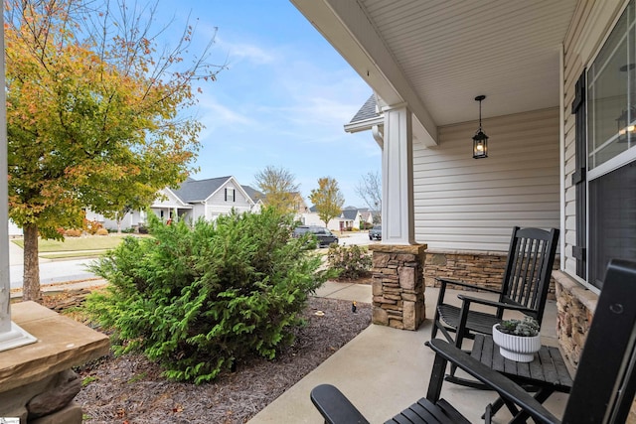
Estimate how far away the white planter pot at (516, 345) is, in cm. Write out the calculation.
Edges: (492, 335), (540, 347)
Real size ~ 26.2 cm
Apparent size = sqrt((540 - 492)**2 + (347 - 335)**2) = 49 px
Focal length ~ 300 px
Distance = focal length * real size / apparent size = 300 * 26.2 / 49 = 160.4 cm
